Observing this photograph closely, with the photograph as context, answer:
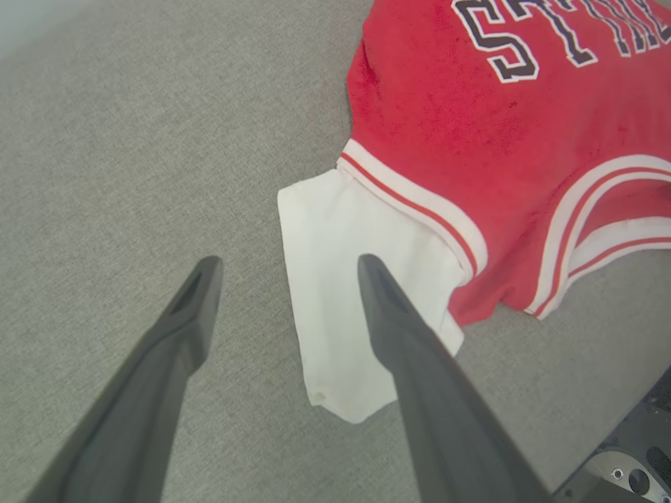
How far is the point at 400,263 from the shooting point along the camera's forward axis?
20.6 centimetres

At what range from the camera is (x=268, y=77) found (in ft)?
0.785

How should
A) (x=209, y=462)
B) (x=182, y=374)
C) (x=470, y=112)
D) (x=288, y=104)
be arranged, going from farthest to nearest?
(x=288, y=104) → (x=470, y=112) → (x=209, y=462) → (x=182, y=374)

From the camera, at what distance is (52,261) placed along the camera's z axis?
0.649ft

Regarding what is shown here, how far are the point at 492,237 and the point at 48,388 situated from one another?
0.268 metres

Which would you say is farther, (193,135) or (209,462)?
(193,135)

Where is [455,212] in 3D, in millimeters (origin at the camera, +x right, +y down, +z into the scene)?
(67, -22, 198)

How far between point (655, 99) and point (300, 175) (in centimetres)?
23.0

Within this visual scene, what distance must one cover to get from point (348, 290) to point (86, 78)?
0.256 meters

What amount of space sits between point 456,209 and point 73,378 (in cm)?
24.1

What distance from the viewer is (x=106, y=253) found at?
0.201 metres

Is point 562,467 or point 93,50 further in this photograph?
point 93,50

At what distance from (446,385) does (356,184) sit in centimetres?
16.8

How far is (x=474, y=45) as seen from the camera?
21.2cm

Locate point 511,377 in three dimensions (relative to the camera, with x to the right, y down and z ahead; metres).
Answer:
(0.106, 0.076, 0.215)

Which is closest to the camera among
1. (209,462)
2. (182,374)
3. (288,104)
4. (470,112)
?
(182,374)

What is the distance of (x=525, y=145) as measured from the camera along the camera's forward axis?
0.203 metres

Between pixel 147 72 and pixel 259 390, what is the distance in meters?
0.242

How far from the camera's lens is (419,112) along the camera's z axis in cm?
21.3

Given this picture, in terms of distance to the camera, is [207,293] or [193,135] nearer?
[207,293]

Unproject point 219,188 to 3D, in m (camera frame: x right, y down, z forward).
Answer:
(-0.076, -0.041, 0.215)

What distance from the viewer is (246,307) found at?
0.200 meters

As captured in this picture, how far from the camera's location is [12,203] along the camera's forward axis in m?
0.207
